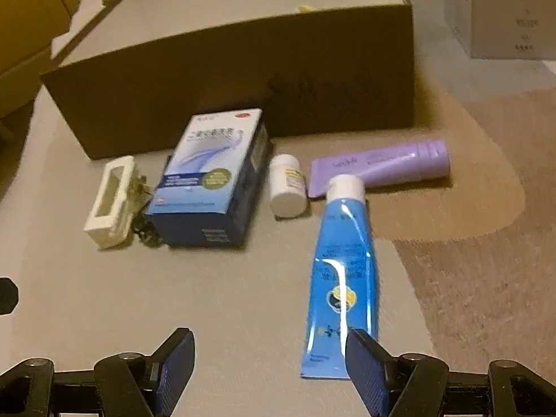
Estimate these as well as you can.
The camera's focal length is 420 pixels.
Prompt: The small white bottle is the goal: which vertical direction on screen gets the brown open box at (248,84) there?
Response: Down.

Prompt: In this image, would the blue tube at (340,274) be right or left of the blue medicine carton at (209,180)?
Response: Right.

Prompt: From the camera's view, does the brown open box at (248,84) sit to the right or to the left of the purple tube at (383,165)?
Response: Left.

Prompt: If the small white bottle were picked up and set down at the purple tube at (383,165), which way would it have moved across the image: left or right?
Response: Right.

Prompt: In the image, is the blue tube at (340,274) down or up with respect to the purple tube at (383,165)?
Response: Down.

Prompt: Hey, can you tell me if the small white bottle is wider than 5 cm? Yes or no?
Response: No.

